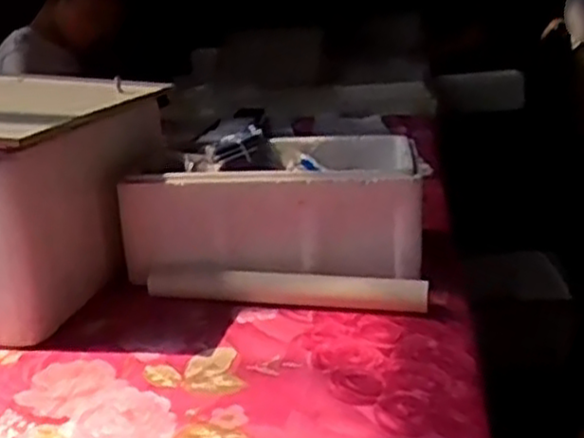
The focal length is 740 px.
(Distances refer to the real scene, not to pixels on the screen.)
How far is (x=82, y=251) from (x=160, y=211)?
0.350 feet

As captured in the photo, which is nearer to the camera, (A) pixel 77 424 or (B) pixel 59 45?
(A) pixel 77 424

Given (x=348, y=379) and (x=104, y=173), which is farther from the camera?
(x=104, y=173)

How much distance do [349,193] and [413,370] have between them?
0.237 m

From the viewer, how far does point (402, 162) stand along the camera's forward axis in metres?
1.018

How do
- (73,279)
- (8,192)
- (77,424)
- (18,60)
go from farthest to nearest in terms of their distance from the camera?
(18,60) → (73,279) → (8,192) → (77,424)

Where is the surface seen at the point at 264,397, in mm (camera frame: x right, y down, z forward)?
(-27, 173, 715)

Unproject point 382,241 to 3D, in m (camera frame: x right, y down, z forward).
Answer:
(0.110, 0.027, 0.900)

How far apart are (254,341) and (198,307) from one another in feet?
0.354

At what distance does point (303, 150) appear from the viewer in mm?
1087

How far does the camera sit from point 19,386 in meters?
0.754

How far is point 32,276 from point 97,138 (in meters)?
0.196

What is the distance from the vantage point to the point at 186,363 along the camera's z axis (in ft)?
2.581

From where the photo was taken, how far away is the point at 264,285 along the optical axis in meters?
0.912

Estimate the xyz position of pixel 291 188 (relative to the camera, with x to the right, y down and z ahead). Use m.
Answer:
(-0.001, -0.037, 0.888)

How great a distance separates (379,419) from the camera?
0.675 meters

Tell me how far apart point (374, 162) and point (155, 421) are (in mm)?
534

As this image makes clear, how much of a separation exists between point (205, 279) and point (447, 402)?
347mm

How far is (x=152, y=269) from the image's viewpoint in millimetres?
947

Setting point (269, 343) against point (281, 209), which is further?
point (281, 209)

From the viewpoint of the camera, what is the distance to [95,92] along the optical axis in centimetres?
103.8

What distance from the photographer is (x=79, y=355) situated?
2.651ft

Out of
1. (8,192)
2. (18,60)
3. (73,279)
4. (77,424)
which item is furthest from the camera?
(18,60)
